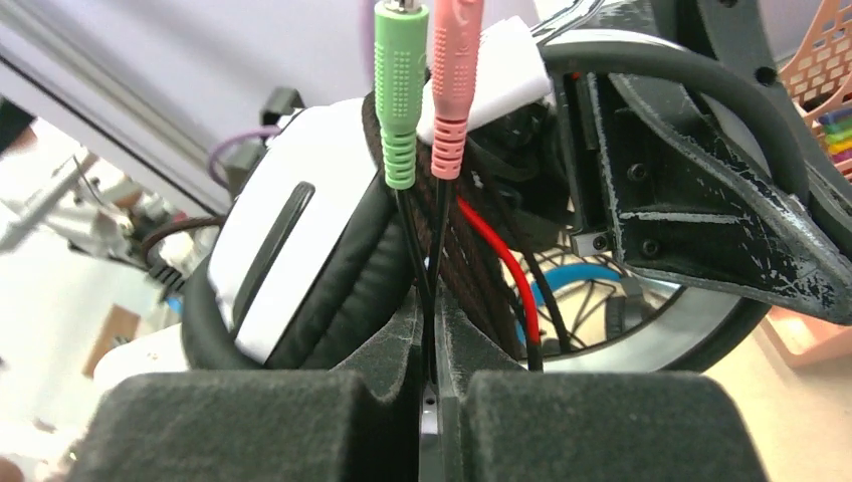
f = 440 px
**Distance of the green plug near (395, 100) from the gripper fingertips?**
I'd put it at 7.9 cm.

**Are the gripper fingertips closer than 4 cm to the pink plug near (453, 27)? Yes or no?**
no

